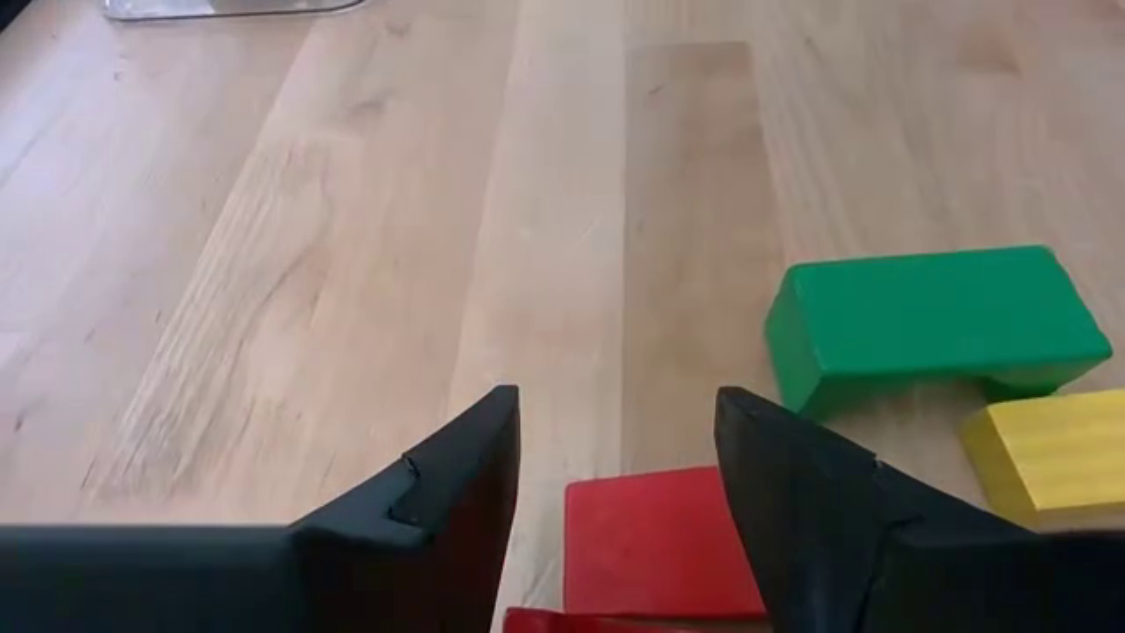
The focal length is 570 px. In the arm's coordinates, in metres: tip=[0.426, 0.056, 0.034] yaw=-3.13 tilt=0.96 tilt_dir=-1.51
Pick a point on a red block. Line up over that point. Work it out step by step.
Red block: pixel (660, 545)
Where the gripper would land: (620, 473)
Gap right in the picture ≈ 0.008 m
Gap up in the picture ≈ -0.017 m
Picture right, in the arm's axes = (cos(yaw), sin(yaw)) = (cos(-3.13), sin(-3.13)) = (-1.000, -0.012)
Picture up, in the arm's axes = (-sin(yaw), cos(yaw)) = (0.012, -1.000)
Move = gap right · picture right + gap up · picture up = 0.008 · (-1.000, -0.012) + (-0.017) · (0.012, -1.000) = (-0.008, 0.017) m
Target = tip + move = (0.426, 0.056) + (-0.008, 0.017) = (0.418, 0.073) m
Length of the move = √((-0.008)² + 0.017²) = 0.019 m
Lined up before moving (within 0.02 m)? 0.019 < 0.02, so yes
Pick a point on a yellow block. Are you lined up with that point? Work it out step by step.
Yellow block: pixel (1046, 447)
Where the gripper would land: (620, 473)
Gap right in the picture ≈ 0.092 m
Gap up in the picture ≈ 0.000 m
Picture right, in the arm's axes = (cos(yaw), sin(yaw)) = (cos(-3.13), sin(-3.13)) = (-1.000, -0.012)
Picture up, in the arm's axes = (-sin(yaw), cos(yaw)) = (0.012, -1.000)
Move = gap right · picture right + gap up · picture up = 0.092 · (-1.000, -0.012) + 0.000 · (0.012, -1.000) = (-0.092, -0.001) m
Target = tip + move = (0.426, 0.056) + (-0.092, -0.001) = (0.334, 0.055) m
Length of the move = √((-0.092)² + (-0.001)²) = 0.092 m
Lined up (within 0.02 m)? 0.092 ≥ 0.02, so no
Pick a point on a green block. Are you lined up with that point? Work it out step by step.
Green block: pixel (923, 326)
Where the gripper would land: (620, 473)
Gap right in the picture ≈ 0.067 m
Gap up in the picture ≈ 0.022 m
Picture right, in the arm's axes = (cos(yaw), sin(yaw)) = (cos(-3.13), sin(-3.13)) = (-1.000, -0.012)
Picture up, in the arm's axes = (-sin(yaw), cos(yaw)) = (0.012, -1.000)
Move = gap right · picture right + gap up · picture up = 0.067 · (-1.000, -0.012) + 0.022 · (0.012, -1.000) = (-0.067, -0.023) m
Target = tip + move = (0.426, 0.056) + (-0.067, -0.023) = (0.359, 0.033) m
Length of the move = √((-0.067)² + (-0.023)²) = 0.071 m
Lined up (within 0.02 m)? 0.071 ≥ 0.02, so no
